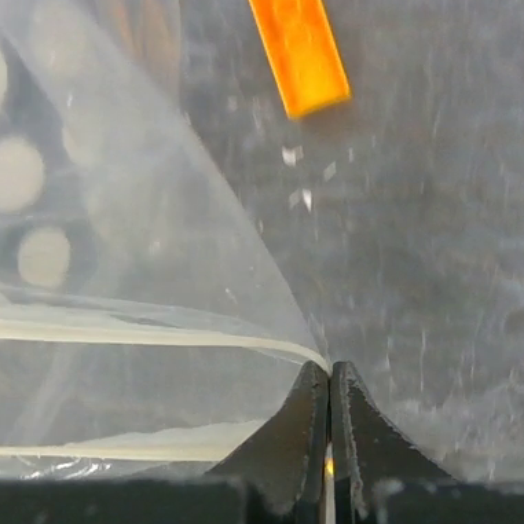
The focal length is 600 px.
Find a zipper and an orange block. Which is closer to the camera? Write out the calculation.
Zipper: pixel (33, 325), depth ≈ 31.4 cm
Orange block: pixel (297, 43), depth ≈ 27.9 cm
Compare the depths: 27.9 < 31.4
Closer: orange block
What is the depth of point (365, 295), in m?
0.275
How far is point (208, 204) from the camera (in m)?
0.303
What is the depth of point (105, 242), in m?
0.313
